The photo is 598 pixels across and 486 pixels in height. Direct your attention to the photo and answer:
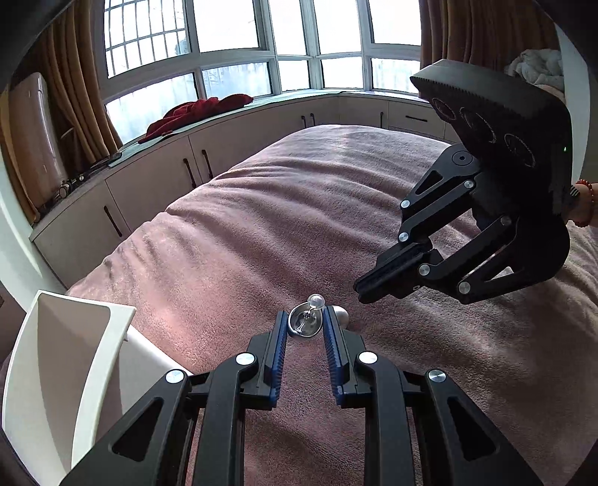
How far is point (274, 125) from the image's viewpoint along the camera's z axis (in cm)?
98.2

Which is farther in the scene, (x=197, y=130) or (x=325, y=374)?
(x=197, y=130)

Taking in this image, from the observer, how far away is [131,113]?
857mm

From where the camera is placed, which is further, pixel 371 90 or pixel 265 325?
pixel 371 90

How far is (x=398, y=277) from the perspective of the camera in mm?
132

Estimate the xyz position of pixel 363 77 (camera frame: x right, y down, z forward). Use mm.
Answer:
(540, -1563, 1474)

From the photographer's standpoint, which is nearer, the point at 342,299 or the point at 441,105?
the point at 441,105

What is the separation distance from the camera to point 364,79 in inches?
58.51

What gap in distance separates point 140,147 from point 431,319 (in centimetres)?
105.7

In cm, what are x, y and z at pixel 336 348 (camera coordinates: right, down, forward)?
(1.4, 3.7, 8.8)

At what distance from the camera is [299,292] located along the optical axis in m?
0.194

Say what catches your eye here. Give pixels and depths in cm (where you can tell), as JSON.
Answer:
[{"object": "clear stopper", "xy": [316, 300]}, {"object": "silver heart-shaped earring", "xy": [305, 324], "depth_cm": 11.9}, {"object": "pink bedspread", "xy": [261, 232], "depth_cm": 25.1}, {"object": "red cloth", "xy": [194, 110], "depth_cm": 82.6}]

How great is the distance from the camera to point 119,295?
0.211 meters

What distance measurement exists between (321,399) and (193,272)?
176 mm

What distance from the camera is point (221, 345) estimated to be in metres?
0.163

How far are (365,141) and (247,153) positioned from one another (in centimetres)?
71.3

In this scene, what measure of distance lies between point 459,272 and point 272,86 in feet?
6.675

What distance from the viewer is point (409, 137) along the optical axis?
39.3cm
